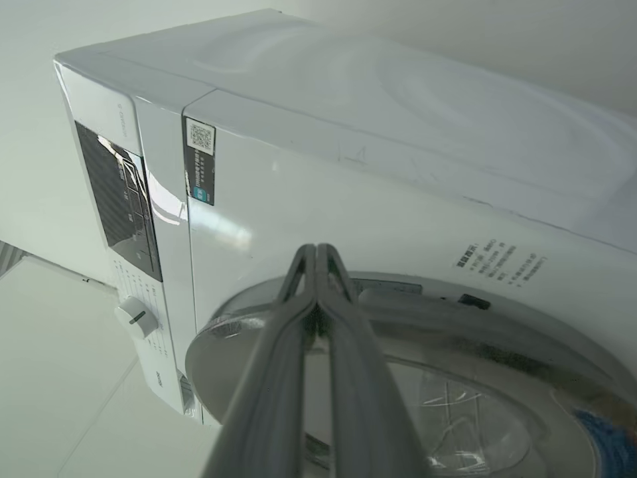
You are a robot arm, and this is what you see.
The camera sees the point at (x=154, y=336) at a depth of 43.7 cm.
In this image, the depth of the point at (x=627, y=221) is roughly 21.6 cm.
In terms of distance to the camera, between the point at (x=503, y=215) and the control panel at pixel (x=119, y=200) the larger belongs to the control panel at pixel (x=119, y=200).
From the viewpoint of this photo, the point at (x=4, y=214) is 148.4 cm away.
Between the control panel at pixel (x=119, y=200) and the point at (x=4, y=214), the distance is 178.2 cm.
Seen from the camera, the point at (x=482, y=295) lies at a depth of 22.9 cm.
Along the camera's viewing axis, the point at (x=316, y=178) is 20.7 cm out.
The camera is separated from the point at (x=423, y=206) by 20.0 cm.
